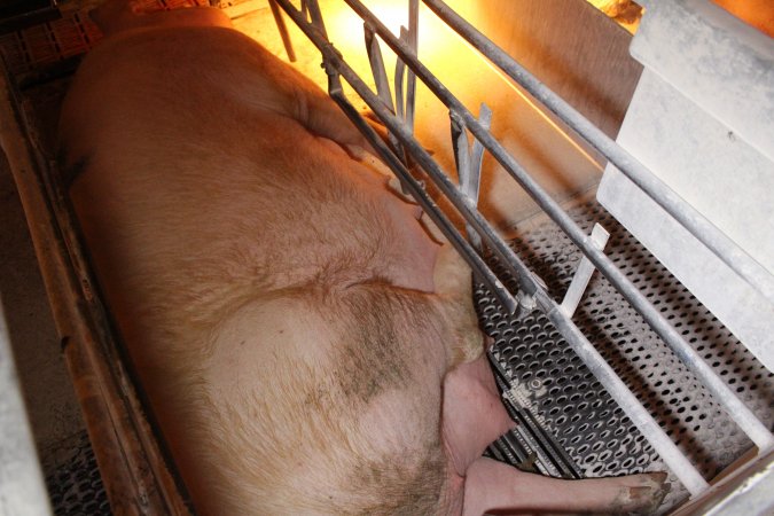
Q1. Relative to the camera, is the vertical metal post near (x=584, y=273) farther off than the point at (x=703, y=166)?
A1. yes

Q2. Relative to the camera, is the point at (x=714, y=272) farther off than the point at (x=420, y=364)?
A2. no

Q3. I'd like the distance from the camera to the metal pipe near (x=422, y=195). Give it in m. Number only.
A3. 1.88

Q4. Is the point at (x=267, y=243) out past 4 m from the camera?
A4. no

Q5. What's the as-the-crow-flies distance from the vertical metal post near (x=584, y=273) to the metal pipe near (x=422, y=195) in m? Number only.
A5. 0.53

